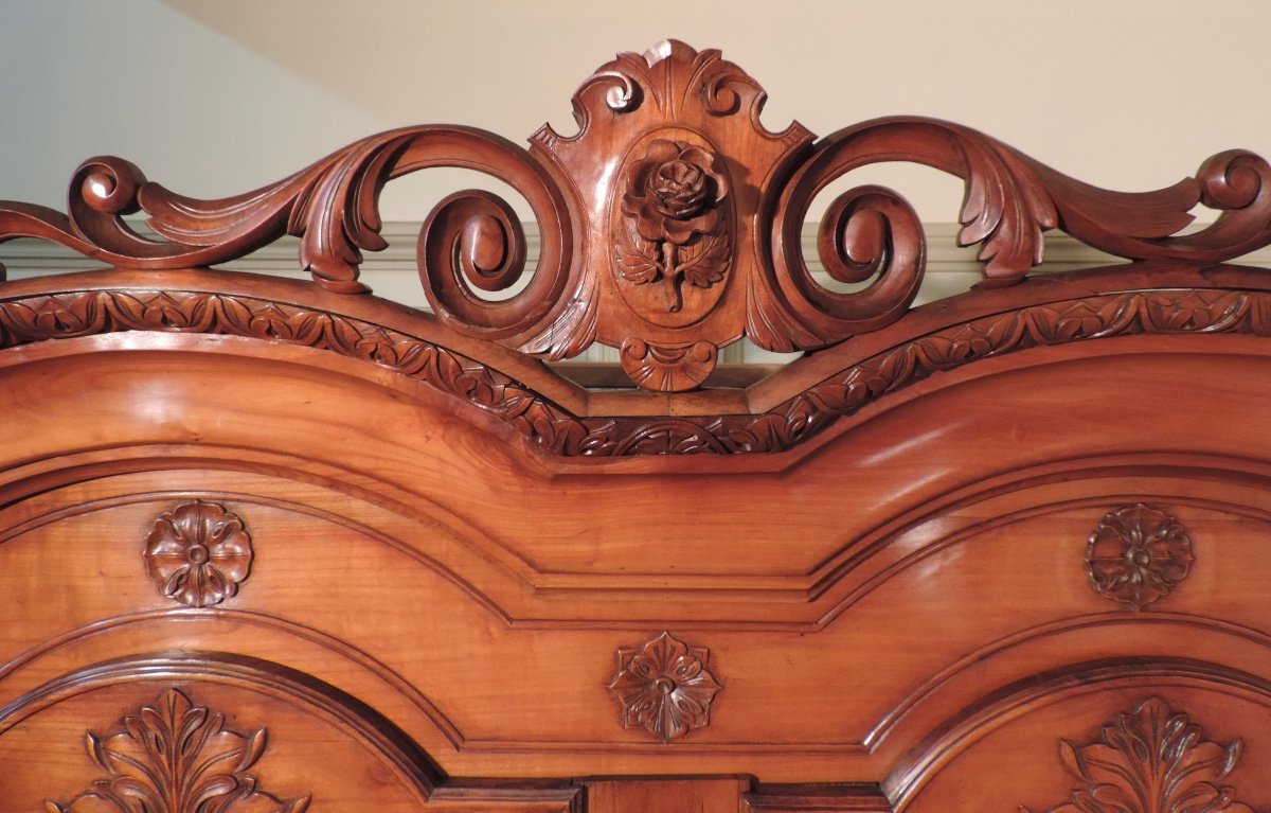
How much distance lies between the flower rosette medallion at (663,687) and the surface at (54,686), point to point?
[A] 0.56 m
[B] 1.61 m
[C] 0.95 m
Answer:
A
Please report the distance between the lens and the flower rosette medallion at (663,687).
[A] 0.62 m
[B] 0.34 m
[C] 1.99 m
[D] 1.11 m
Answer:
D
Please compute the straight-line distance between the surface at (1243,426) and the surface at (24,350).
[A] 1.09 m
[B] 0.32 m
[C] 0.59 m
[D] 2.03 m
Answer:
A
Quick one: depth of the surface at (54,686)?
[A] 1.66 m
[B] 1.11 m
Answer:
B
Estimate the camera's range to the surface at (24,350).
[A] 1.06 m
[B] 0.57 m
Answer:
A
